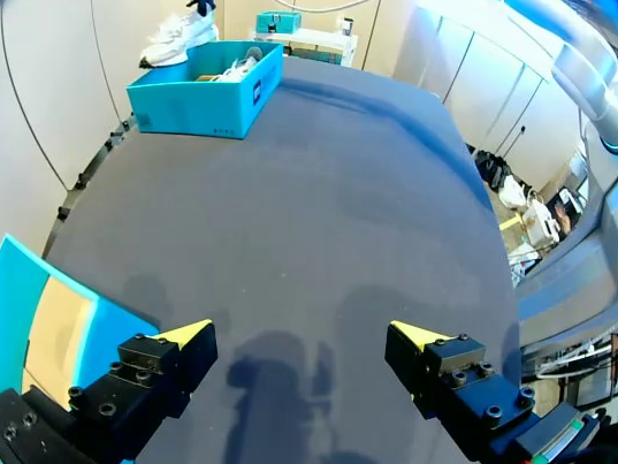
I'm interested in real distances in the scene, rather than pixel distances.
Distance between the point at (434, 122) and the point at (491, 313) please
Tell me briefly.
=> About 63.4 centimeters, straight-line.
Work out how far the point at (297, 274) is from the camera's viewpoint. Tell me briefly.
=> Around 34.6 centimeters.
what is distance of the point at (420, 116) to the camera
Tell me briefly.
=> Close to 69.0 centimeters.
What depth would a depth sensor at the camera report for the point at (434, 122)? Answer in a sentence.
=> It's roughly 69.1 centimeters from the lens.
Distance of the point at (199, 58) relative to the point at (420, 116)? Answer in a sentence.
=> It comes to 77.7 centimeters.
